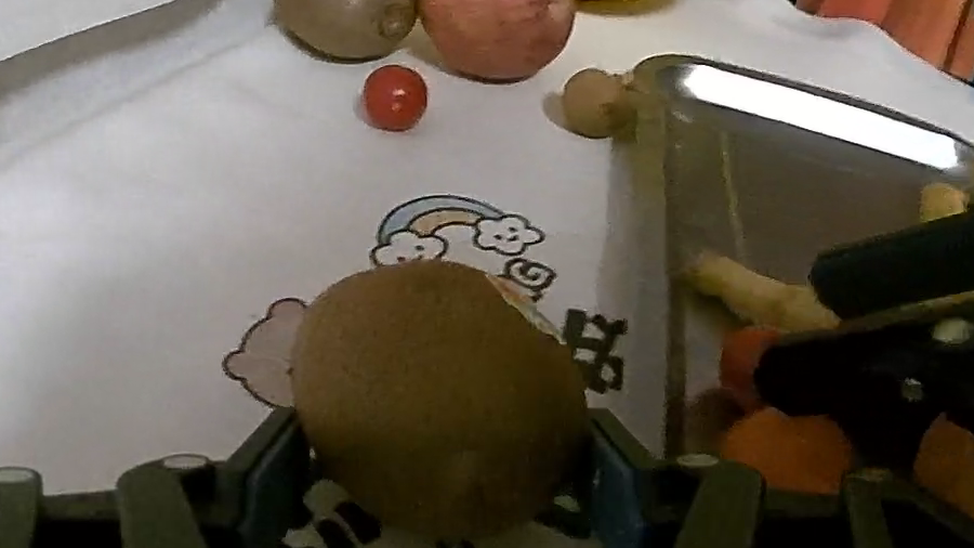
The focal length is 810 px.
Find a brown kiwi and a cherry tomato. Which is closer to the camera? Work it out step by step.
Brown kiwi: at (435, 401), depth ≈ 13.0 cm
Cherry tomato: at (393, 99), depth ≈ 29.2 cm
Depths: 13.0 < 29.2
Closer to the camera: brown kiwi
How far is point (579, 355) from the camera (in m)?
0.218
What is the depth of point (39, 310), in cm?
19.7
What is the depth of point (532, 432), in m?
0.131
